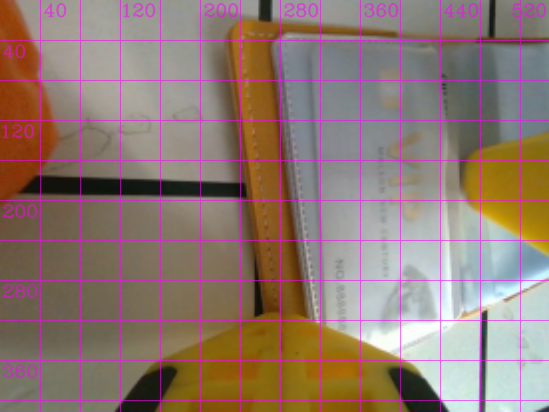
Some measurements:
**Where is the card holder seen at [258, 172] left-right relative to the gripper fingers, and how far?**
Left by 0.5 centimetres.

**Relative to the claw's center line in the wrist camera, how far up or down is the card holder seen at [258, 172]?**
Up by 4.2 centimetres.

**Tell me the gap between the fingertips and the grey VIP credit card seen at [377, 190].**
5.0 centimetres.

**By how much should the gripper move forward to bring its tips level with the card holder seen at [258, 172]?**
1.4 centimetres.

